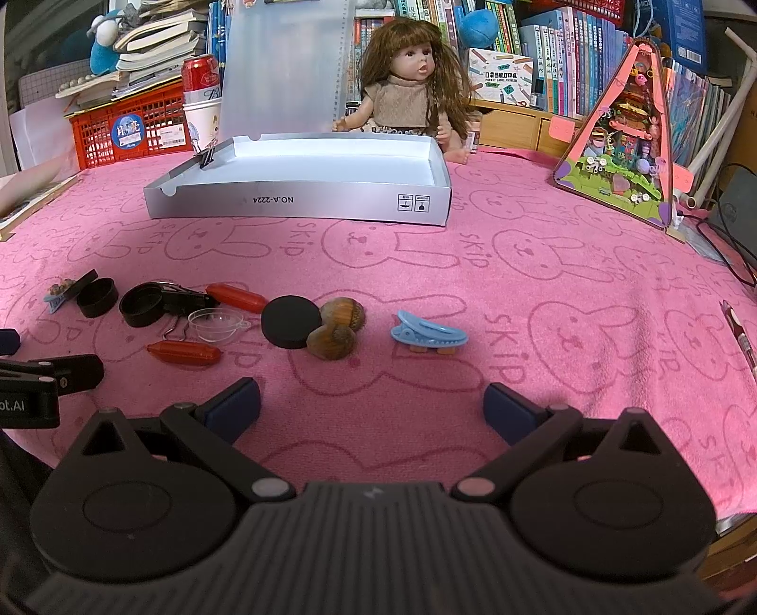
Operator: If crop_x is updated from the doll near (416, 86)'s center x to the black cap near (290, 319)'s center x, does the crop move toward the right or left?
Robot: Left.
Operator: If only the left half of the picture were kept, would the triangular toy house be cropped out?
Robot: Yes.
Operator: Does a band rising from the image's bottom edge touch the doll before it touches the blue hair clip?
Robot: No.
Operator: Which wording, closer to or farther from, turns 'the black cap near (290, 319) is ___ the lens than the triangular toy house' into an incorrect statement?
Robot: Farther from.
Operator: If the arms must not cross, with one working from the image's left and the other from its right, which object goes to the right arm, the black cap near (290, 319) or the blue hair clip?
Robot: The blue hair clip.
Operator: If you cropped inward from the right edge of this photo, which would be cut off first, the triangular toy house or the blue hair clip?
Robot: The triangular toy house.
